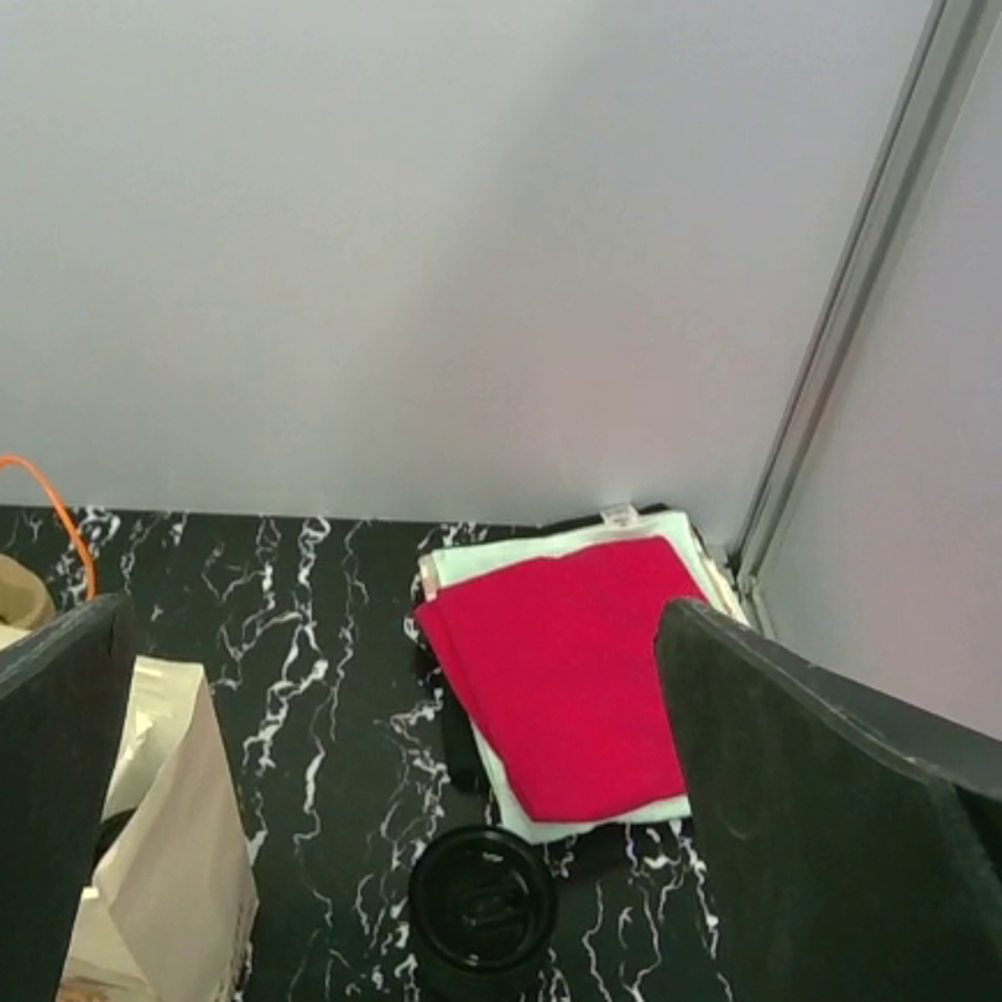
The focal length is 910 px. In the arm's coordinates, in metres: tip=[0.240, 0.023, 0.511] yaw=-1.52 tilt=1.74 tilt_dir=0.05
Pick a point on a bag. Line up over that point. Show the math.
Bag: pixel (167, 913)
Going straight down, the gripper lands: below the picture
Gap right in the picture ≈ -0.107 m
Gap up in the picture ≈ 0.095 m
Picture right, in the arm's axes = (cos(yaw), sin(yaw)) = (cos(-1.52), sin(-1.52)) = (0.051, -0.999)
Picture up, in the arm's axes = (-sin(yaw), cos(yaw)) = (0.999, 0.051)
Move = gap right * picture right + gap up * picture up = -0.107 * (0.051, -0.999) + 0.095 * (0.999, 0.051) = (0.089, 0.112) m
New position = tip + move = (0.240, 0.023) + (0.089, 0.112) = (0.329, 0.135) m
Length of the move = sqrt(0.089^2 + 0.112^2) = 0.143 m
Lined up already (within 0.02 m)? 0.143 >= 0.02, so no
